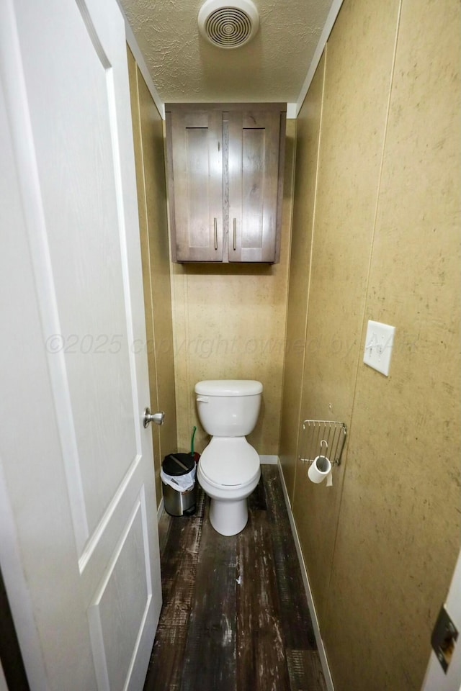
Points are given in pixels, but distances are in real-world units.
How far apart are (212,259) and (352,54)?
3.09ft

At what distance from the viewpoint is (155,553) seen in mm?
1021

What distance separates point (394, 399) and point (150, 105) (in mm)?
1753

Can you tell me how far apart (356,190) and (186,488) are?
1.66m

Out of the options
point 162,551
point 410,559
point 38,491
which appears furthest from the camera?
point 162,551

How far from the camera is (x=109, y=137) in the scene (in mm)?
656

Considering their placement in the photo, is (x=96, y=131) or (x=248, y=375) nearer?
(x=96, y=131)

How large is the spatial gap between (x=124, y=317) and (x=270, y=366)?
130cm

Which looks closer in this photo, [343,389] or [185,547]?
[343,389]

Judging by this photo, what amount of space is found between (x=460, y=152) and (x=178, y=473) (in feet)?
5.53

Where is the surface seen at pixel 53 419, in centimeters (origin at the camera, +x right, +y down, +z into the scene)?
(-30, 13, 44)

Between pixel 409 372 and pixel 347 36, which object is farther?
pixel 347 36

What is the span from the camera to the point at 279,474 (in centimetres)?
195

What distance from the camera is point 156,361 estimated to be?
1.47 metres

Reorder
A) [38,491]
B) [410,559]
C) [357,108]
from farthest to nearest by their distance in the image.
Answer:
[357,108] → [410,559] → [38,491]

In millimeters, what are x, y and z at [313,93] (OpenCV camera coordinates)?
(385, -1166, 1191)

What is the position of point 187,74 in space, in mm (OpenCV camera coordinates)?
(-210, -1332, 1264)

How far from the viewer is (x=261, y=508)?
5.46ft

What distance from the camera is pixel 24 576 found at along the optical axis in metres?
0.37

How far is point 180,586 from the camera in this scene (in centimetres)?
124

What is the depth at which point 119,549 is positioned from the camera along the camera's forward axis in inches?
27.8

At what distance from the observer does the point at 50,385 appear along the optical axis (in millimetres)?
433

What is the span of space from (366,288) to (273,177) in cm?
103
